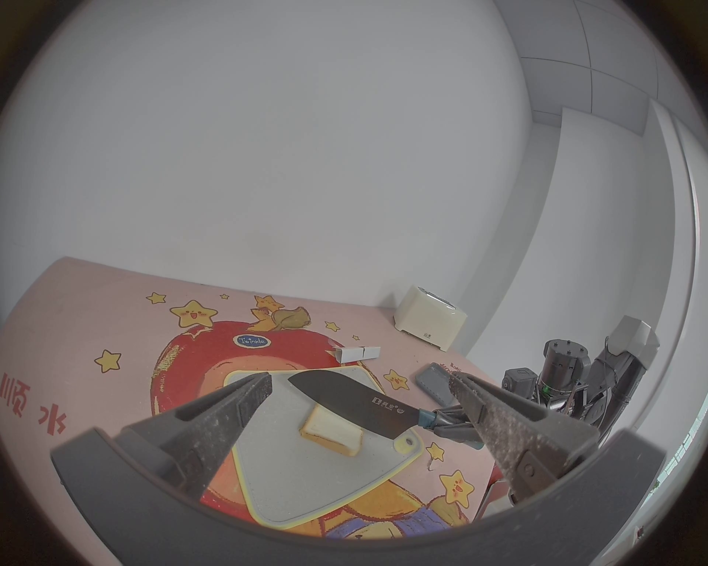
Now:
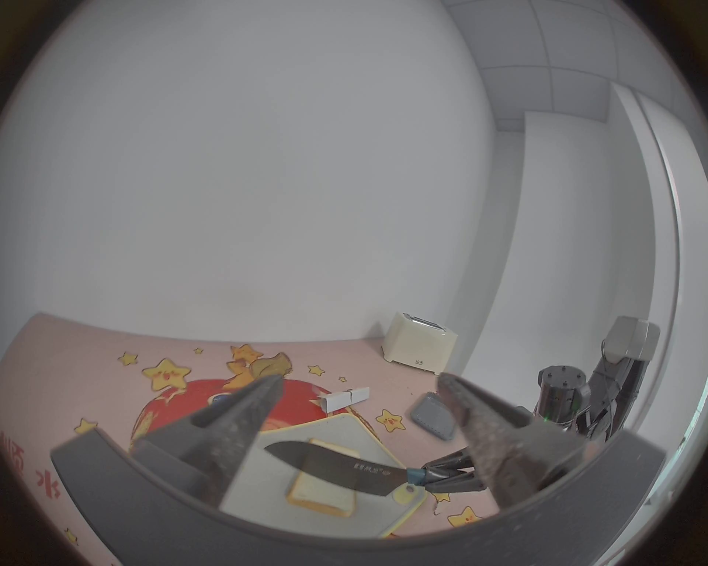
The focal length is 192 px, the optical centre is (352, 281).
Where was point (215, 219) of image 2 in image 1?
[252, 174]
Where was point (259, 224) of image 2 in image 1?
[294, 183]
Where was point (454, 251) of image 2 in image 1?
[475, 235]
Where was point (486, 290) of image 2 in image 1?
[501, 280]
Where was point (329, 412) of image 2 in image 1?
[342, 363]
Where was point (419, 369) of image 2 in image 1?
[427, 342]
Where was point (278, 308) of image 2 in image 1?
[302, 265]
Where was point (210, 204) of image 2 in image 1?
[249, 159]
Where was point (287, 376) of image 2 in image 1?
[305, 327]
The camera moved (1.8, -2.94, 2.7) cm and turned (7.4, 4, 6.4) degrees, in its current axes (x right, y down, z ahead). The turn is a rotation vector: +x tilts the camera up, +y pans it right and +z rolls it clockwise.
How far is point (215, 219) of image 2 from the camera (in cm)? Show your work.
Match in image 1: (252, 174)
Lens distortion: too large to triangulate
Depth by eye ≈ 30.9 cm
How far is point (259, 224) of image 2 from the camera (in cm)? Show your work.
Match in image 1: (294, 183)
Lens distortion: too large to triangulate
Depth by eye ≈ 37.2 cm
